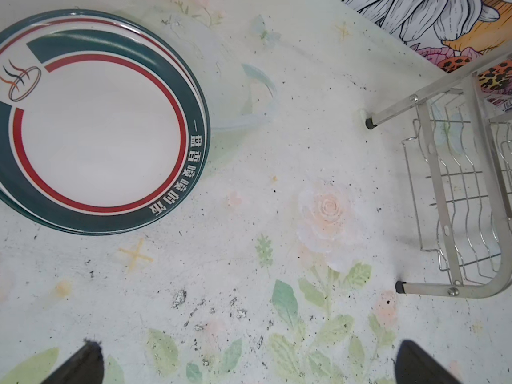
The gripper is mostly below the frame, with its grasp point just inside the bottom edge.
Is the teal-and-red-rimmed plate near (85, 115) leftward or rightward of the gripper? Left.
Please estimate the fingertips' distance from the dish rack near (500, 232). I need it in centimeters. Approx. 33.2 centimeters.
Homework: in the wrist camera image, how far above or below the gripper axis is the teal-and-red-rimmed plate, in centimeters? 1.8 centimeters up.
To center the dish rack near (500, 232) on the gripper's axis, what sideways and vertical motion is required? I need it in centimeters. 25.8 centimeters right / 8.5 centimeters down.
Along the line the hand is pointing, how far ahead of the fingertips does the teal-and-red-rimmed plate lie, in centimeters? Approx. 22.9 centimeters.
